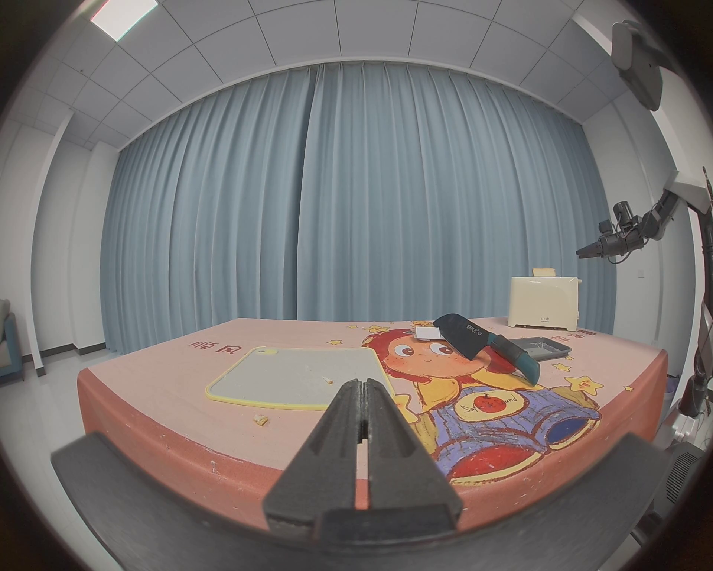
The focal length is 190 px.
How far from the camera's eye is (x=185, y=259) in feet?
3.94

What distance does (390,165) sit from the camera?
112.9cm

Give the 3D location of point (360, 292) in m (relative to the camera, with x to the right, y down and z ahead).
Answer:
(0.021, 0.052, 1.172)

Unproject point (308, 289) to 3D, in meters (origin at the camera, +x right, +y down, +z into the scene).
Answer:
(-0.292, 0.032, 1.147)

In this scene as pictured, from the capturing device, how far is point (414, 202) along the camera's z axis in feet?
3.76

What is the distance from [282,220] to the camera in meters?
1.14

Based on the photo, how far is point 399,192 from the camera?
111.8 cm

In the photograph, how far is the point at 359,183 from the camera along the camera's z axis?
114.6cm

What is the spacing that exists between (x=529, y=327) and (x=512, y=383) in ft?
1.34

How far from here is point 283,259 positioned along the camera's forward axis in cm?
113.1

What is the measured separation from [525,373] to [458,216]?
1.13 meters

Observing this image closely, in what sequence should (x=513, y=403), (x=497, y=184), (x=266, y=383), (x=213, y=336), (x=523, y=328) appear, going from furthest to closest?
1. (x=497, y=184)
2. (x=523, y=328)
3. (x=213, y=336)
4. (x=266, y=383)
5. (x=513, y=403)

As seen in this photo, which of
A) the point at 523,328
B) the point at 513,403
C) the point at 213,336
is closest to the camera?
the point at 513,403

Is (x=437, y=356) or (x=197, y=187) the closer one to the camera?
(x=437, y=356)

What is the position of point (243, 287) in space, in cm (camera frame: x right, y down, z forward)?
(-75.7, 2.5, 117.9)

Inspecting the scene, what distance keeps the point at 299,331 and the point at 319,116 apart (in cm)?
149.7

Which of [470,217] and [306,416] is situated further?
[470,217]

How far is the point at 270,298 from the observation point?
1163 millimetres

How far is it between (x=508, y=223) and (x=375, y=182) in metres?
0.97

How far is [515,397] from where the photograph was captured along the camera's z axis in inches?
7.08

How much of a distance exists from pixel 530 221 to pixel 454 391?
5.165 ft

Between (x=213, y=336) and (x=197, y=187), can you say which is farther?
(x=197, y=187)

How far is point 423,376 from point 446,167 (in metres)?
1.38
